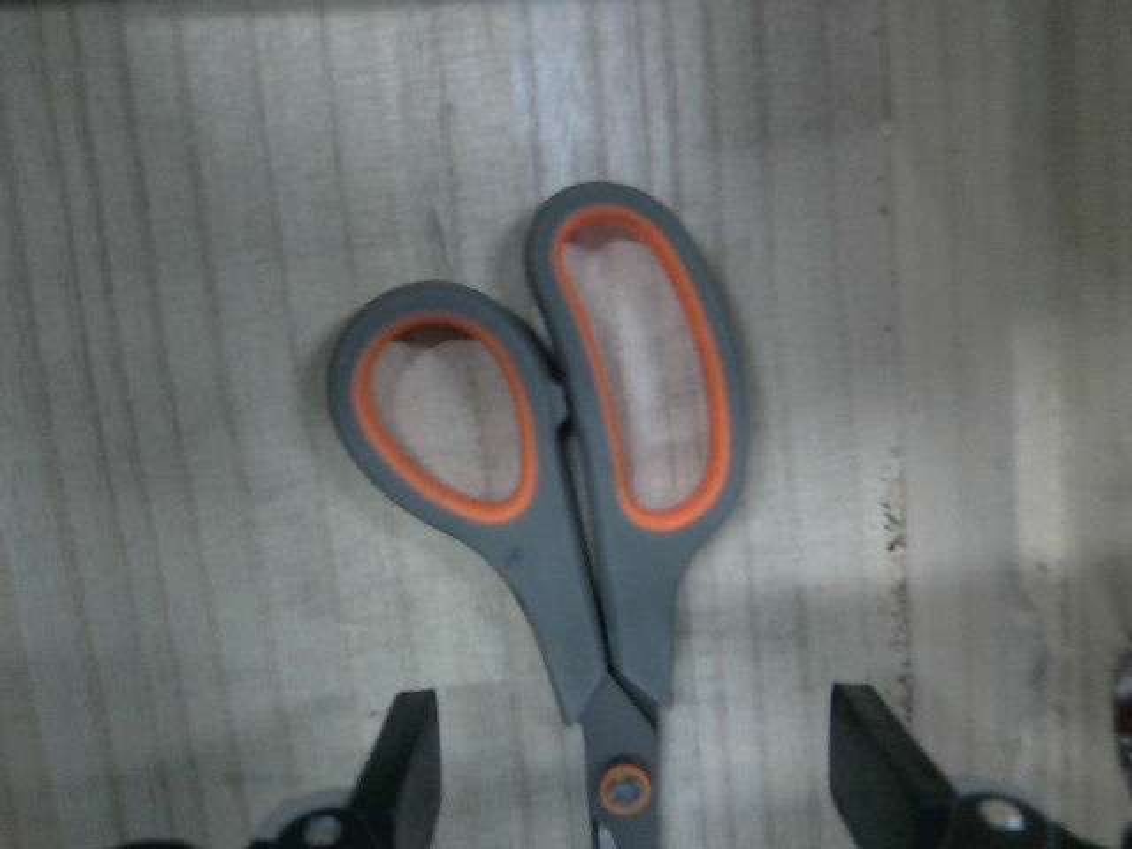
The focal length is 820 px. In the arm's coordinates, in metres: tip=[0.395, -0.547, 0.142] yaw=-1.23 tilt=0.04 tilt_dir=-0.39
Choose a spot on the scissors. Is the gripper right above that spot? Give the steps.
Scissors: pixel (598, 609)
Going straight down, the gripper lands at: (627, 708)
Gap right in the image ~ -0.006 m
Gap up in the image ~ 0.021 m
Image right, in the arm's axes = (cos(yaw), sin(yaw)) = (cos(-1.23), sin(-1.23)) = (0.334, -0.942)
Image up, in the arm's axes = (-sin(yaw), cos(yaw)) = (0.942, 0.334)
Move = gap right * image right + gap up * image up = -0.006 * (0.334, -0.942) + 0.021 * (0.942, 0.334) = (0.018, 0.013) m
Target = tip + move = (0.395, -0.547) + (0.018, 0.013) = (0.413, -0.534) m
Length of the move = sqrt(0.018**2 + 0.013**2) = 0.022 m
Lined up (within 0.02 m)? 0.022 >= 0.02, so no
